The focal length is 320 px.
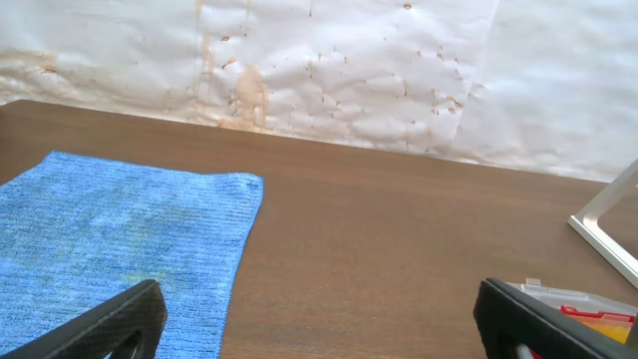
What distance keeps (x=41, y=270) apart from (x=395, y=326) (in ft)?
1.04

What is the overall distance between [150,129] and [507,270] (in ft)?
1.89

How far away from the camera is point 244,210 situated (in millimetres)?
396

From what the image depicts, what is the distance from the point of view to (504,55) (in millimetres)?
545

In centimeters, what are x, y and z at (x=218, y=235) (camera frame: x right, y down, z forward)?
(-10.1, 6.0, 35.1)

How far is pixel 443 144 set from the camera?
0.62m

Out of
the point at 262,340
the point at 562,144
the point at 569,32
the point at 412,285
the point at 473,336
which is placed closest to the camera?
the point at 262,340

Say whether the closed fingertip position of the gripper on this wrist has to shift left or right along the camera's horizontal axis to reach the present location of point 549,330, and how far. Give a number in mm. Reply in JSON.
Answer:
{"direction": "right", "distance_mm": 48}

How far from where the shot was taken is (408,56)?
54.8 centimetres

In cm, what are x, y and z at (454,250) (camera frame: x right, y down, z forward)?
(17.3, 8.5, 39.2)

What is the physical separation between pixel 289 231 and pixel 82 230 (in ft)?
0.71

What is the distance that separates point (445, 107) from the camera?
58.5 centimetres

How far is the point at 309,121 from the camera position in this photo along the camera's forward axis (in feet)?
1.98

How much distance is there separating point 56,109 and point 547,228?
2.731 feet

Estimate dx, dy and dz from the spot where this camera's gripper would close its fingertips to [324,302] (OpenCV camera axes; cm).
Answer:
(1.1, 7.8, 20.4)

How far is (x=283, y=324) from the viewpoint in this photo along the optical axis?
0.27 m

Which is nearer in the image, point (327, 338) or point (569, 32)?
point (327, 338)

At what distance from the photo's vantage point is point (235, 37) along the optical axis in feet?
1.77

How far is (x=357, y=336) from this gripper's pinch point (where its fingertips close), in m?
0.21

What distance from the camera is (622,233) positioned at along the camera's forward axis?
0.48m

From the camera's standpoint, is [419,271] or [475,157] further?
[475,157]

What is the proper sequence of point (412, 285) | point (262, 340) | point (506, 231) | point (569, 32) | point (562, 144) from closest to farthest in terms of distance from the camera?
point (262, 340)
point (412, 285)
point (506, 231)
point (569, 32)
point (562, 144)

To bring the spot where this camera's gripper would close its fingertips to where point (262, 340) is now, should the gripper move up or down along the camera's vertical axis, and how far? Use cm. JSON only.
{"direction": "down", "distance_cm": 9.3}

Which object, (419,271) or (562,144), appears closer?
(419,271)

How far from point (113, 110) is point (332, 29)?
1.410 feet

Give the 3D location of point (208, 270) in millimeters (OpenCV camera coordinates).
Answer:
(-98, 86, 308)

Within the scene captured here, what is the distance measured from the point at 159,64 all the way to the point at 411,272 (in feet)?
1.73
